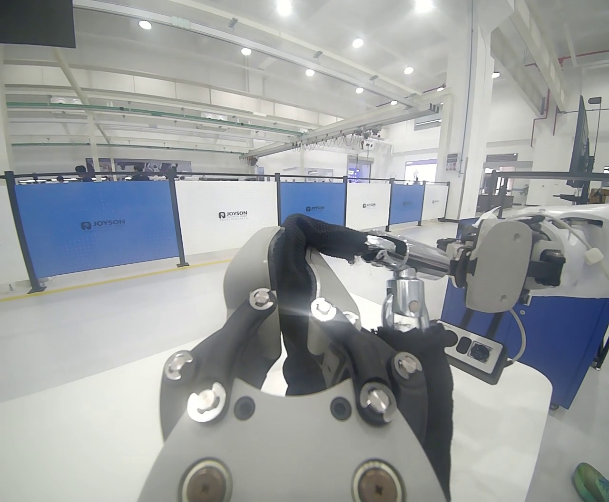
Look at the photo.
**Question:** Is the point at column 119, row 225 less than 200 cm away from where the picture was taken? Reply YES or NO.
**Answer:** NO.

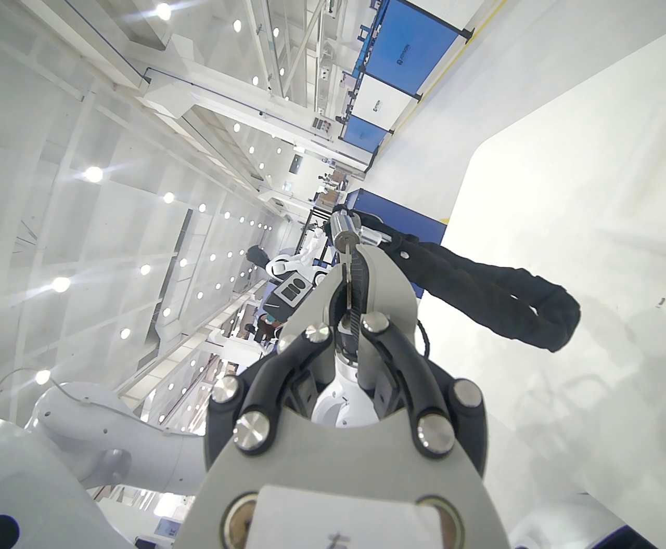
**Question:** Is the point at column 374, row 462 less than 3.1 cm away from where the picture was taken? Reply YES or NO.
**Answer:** NO.

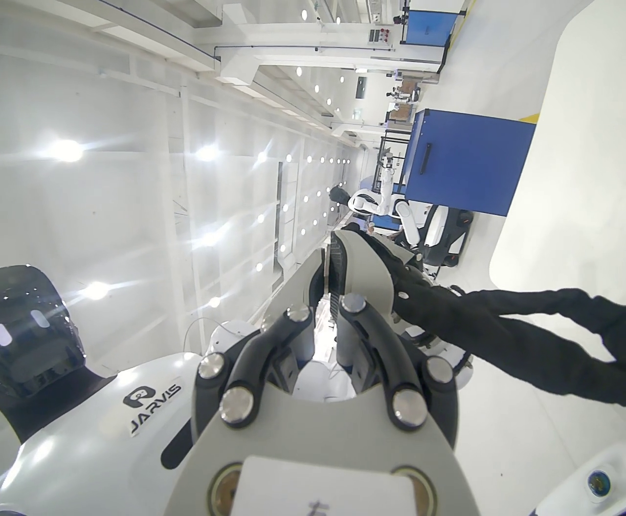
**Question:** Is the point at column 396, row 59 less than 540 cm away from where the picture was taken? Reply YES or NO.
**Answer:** YES.

